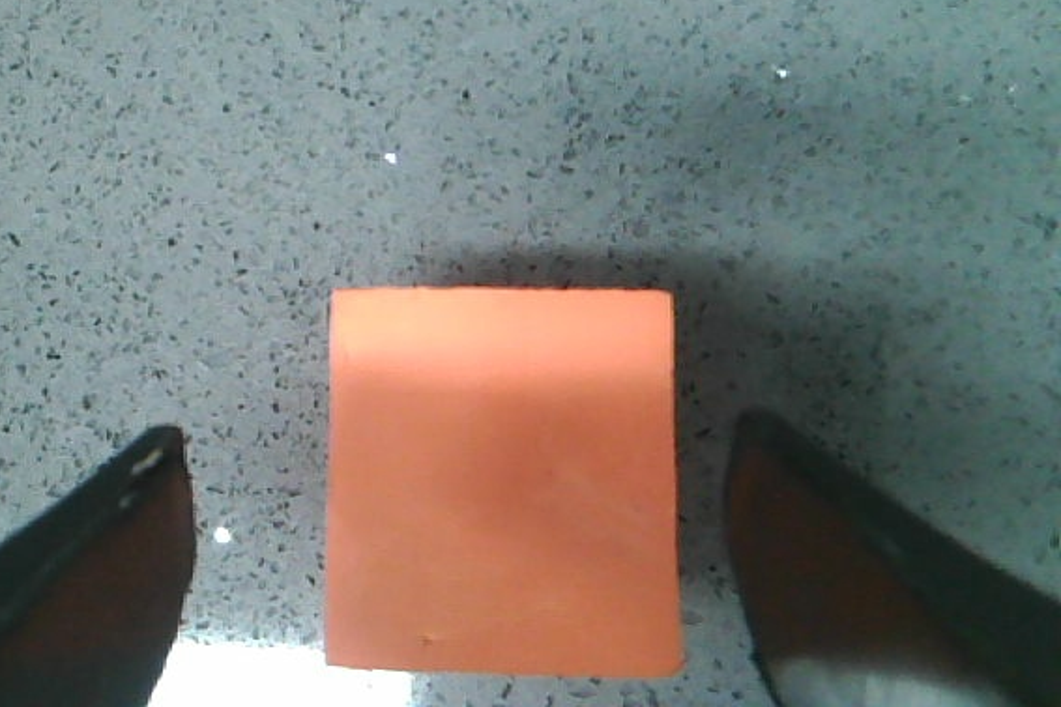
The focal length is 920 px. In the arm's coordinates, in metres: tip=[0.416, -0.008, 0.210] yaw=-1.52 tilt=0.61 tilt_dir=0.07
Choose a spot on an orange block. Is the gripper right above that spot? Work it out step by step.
Orange block: at (502, 476)
Where the gripper would land: (481, 485)
Error right in the image ≈ 0.003 m
Error up in the image ≈ 0.002 m
Image right, in the arm's axes = (cos(yaw), sin(yaw)) = (cos(-1.52), sin(-1.52)) = (0.051, -0.999)
Image up, in the arm's axes = (-sin(yaw), cos(yaw)) = (0.999, 0.051)
Move = error right * image right + error up * image up = 0.003 * (0.051, -0.999) + 0.002 * (0.999, 0.051) = (0.002, -0.003) m
New position = tip + move = (0.416, -0.008) + (0.002, -0.003) = (0.418, -0.011) m
Length of the move = sqrt(0.002^2 + (-0.003)^2) = 0.004 m
Lined up (within 0.02 m)? 0.004 < 0.02, so yes
